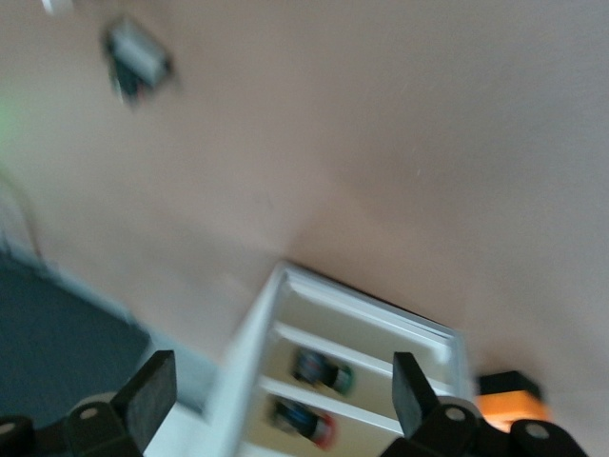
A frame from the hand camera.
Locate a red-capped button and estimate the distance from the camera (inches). (303, 423), 17 inches
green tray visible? nope
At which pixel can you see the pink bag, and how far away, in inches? This image doesn't seem to have a pink bag in it.
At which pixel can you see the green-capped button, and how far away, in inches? (324, 368), 19 inches
